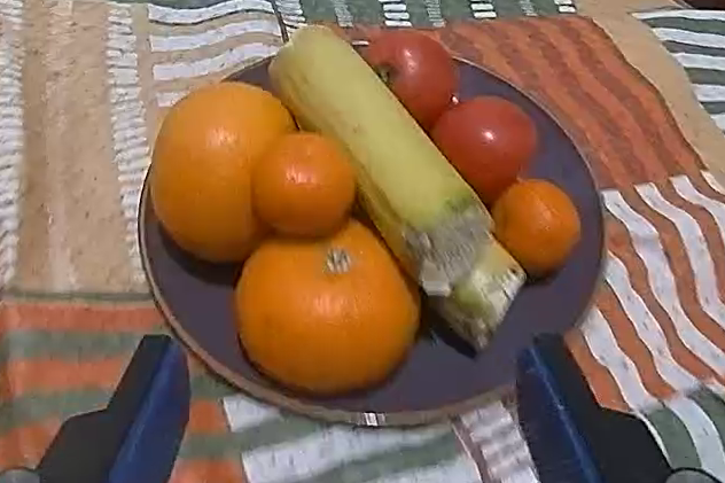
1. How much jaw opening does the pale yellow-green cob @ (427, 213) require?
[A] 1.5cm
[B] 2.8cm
[B] 2.8cm
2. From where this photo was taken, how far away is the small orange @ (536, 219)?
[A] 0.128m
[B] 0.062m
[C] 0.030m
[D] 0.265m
[D] 0.265m
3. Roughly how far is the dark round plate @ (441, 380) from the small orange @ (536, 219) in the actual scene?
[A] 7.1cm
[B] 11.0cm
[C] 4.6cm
[A] 7.1cm
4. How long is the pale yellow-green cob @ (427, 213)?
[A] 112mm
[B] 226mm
[A] 112mm
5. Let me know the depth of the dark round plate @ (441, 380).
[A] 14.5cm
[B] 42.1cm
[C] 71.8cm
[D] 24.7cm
[D] 24.7cm
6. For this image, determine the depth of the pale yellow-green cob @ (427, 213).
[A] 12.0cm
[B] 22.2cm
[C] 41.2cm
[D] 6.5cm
[B] 22.2cm
